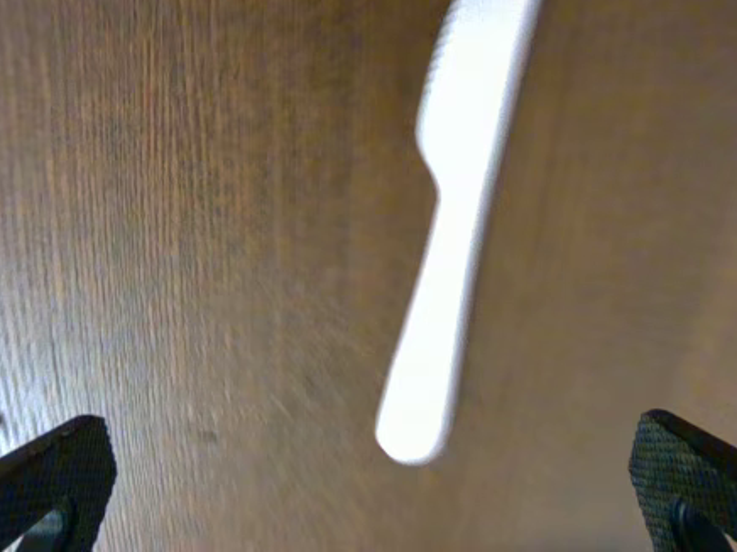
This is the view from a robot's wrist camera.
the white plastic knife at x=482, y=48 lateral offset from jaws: right 29 mm
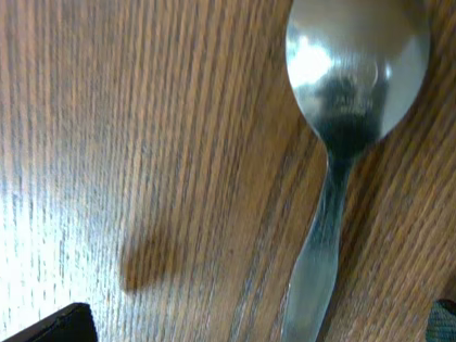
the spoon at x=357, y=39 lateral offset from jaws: right 19 mm
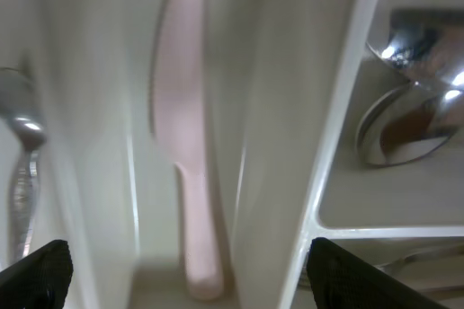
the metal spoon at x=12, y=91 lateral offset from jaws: left 74 mm
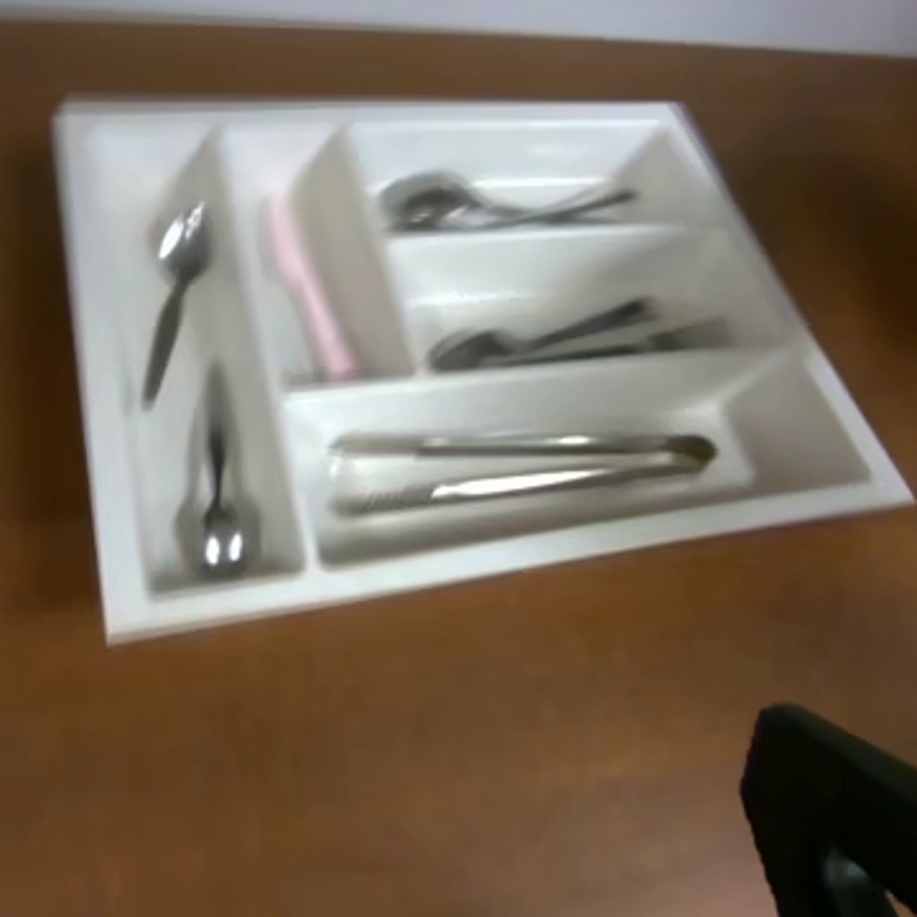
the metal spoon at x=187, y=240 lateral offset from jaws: left 104 mm
